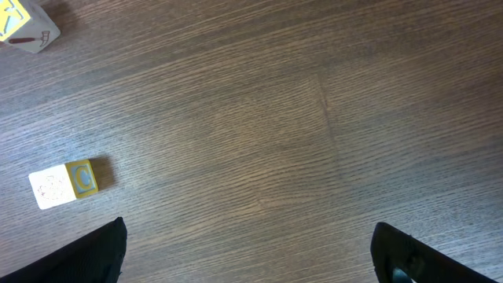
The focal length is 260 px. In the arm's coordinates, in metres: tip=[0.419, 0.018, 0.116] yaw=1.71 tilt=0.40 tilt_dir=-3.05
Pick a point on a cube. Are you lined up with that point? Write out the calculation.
Cube: pixel (64, 183)
Spot straight below the gripper: (246, 177)
Gap right in the image ≈ -0.141 m
Gap up in the image ≈ -0.003 m
Image right, in the arm's axes = (cos(yaw), sin(yaw)) = (cos(1.71), sin(1.71)) = (-0.139, 0.990)
Image up, in the arm's axes = (-sin(yaw), cos(yaw)) = (-0.990, -0.139)
Move = gap right · image right + gap up · image up = -0.141 · (-0.139, 0.990) + (-0.003) · (-0.990, -0.139) = (0.023, -0.139) m
Goal = tip + move = (0.419, 0.018) + (0.023, -0.139) = (0.442, -0.121) m
Length of the move = √(0.023² + (-0.139)²) = 0.141 m
Lined up (within 0.02 m)? 0.141 ≥ 0.02, so no
